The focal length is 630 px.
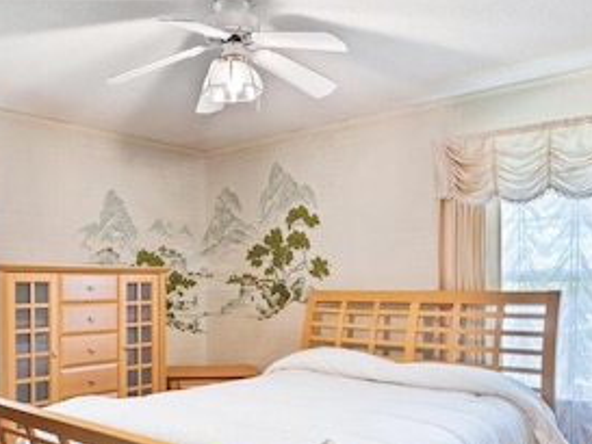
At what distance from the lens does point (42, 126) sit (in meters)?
4.26

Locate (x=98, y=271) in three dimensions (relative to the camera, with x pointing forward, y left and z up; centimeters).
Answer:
(394, 129, -33)

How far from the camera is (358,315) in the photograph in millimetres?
4302

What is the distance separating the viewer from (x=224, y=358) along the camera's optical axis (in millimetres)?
5207

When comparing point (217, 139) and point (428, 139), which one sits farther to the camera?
point (217, 139)

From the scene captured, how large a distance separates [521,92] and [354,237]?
1.38 metres

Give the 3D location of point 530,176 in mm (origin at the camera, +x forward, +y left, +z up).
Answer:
(3811, -1310, 239)

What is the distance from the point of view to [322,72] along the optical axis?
3.58m

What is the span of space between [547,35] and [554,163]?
802 mm

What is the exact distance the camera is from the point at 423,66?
3.58 meters

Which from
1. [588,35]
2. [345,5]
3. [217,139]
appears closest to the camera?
[345,5]

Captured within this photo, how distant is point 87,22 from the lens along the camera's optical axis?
2751mm

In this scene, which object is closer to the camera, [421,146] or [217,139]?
[421,146]

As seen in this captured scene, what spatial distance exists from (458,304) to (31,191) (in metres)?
2.88

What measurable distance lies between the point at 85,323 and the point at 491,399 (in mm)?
2402

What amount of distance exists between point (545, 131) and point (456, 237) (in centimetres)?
77

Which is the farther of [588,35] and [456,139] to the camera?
[456,139]

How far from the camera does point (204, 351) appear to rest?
17.5 feet

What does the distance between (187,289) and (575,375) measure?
2.98 m

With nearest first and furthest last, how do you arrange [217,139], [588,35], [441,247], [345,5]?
[345,5]
[588,35]
[441,247]
[217,139]

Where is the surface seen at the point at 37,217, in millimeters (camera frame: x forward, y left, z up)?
(4166, 1789, 25)

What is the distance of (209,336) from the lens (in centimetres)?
534

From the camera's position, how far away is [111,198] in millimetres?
4693
